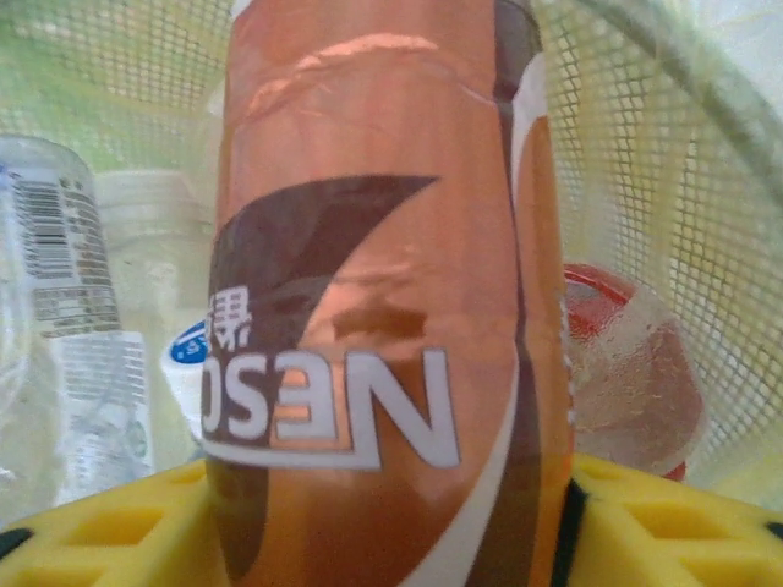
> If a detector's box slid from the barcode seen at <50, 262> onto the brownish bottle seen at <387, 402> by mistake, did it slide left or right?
right
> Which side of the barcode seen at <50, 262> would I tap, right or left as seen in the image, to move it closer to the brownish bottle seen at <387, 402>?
left
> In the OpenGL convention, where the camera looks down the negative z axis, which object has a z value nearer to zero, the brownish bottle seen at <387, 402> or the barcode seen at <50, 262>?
the brownish bottle
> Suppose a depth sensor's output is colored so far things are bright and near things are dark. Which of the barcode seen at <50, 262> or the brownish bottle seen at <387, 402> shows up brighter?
the barcode
